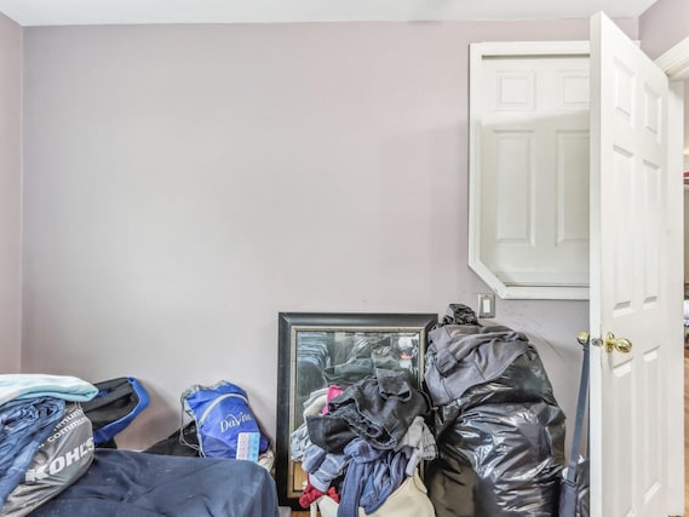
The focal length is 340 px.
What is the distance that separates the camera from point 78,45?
1852mm

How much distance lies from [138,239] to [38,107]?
0.88 m

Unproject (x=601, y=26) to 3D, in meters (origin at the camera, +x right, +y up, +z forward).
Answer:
(0.88, 0.79, 1.11)

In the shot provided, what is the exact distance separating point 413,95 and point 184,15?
1220 millimetres

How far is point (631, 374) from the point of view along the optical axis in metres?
1.26

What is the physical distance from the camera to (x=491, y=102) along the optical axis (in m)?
1.70

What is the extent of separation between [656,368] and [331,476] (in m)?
1.45

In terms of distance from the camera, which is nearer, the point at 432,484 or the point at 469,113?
the point at 432,484

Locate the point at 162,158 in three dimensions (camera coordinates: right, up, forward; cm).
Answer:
(-95, 53, 182)

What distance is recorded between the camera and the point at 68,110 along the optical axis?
186 centimetres

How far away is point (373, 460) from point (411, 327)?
25.3 inches

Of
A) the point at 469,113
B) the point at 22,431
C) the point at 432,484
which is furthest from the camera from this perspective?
the point at 469,113

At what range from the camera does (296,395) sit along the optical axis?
1715 millimetres

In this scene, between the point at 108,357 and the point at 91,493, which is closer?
the point at 91,493

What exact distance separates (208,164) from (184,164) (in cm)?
13

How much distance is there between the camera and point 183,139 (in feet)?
5.93

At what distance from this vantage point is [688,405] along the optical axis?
2.76 meters

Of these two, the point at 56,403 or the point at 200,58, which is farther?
the point at 200,58

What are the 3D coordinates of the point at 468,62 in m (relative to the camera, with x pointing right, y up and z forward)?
(0.63, 1.00, 1.70)

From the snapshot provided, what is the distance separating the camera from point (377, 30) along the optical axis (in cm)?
174

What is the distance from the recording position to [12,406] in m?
0.97

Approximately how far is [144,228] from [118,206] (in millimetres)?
182

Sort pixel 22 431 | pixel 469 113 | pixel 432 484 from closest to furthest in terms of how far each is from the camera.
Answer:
1. pixel 22 431
2. pixel 432 484
3. pixel 469 113
